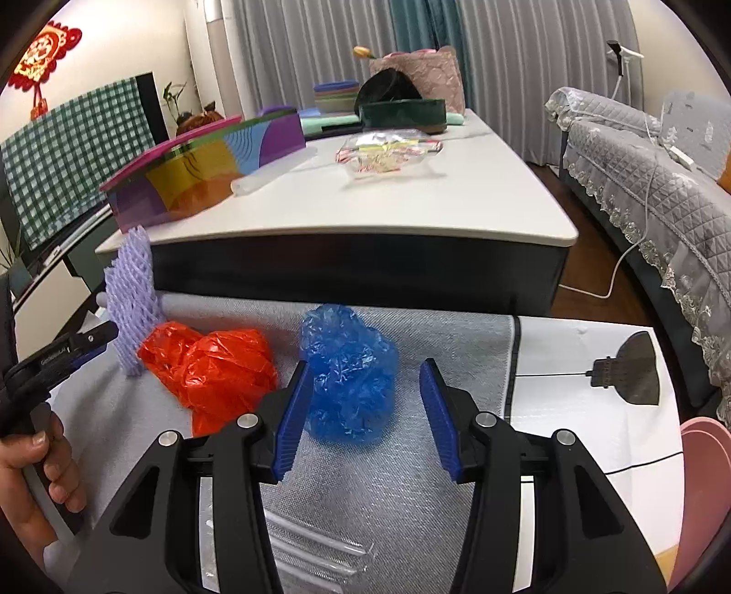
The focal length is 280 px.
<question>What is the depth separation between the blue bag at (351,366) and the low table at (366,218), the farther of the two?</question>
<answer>around 3.1 centimeters</answer>
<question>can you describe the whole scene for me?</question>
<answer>it's an indoor room with a few crumpled plastic bags on a grey cloth in front of a white-topped table holding various items. black gripper jaws come in from the bottom, and a hand holds another black device at the left. there are grey curtains at the back and a seat or bed with a quilted grey cover on the right.</answer>
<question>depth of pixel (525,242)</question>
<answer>around 12.8 centimeters</answer>
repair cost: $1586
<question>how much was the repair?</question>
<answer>$1586</answer>
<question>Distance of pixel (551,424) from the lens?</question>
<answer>around 12.9 centimeters</answer>
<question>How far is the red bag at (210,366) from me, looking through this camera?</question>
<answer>around 13.2 centimeters</answer>
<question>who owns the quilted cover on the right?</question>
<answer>can't tell from the photo</answer>
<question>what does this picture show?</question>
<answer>a gripper is reaching toward crumpled plastic bags on a grey cloth surface, with a white-topped table behind them.</answer>
